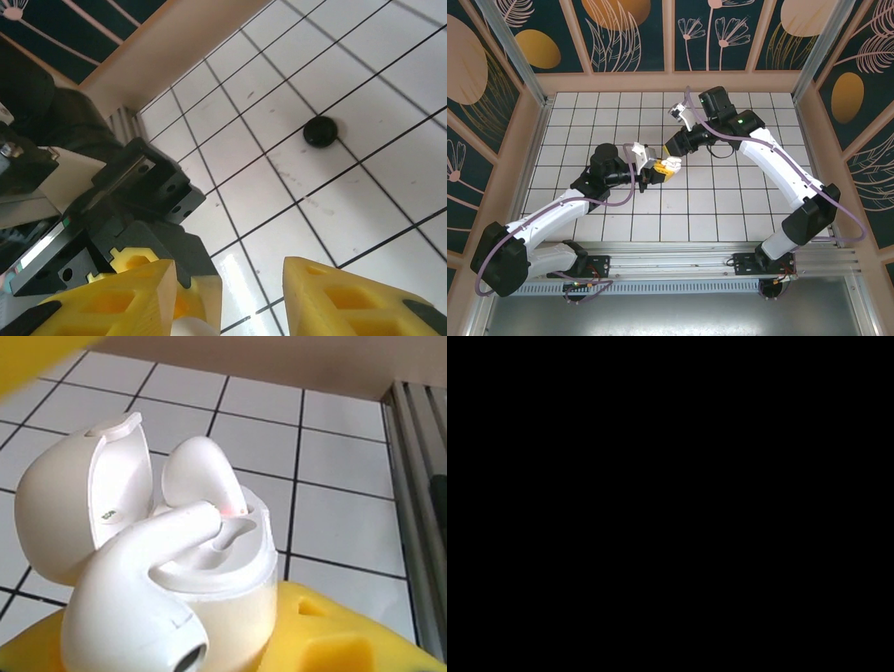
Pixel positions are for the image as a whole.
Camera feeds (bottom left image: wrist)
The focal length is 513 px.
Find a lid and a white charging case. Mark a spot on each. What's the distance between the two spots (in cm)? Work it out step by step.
Lid: pixel (76, 505), depth ~ 6.9 cm
White charging case: pixel (222, 603), depth ~ 6.4 cm
Offset across the image ~ 2.3 cm
Depth offset = 6.9 - 6.4 = 0.5 cm
Distance = sqrt(offset across the image**2 + depth offset**2) = sqrt(2.3**2 + 0.5**2) = 2.4 cm
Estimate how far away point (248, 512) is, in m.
0.084
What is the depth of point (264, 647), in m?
0.070
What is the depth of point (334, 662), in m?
0.071
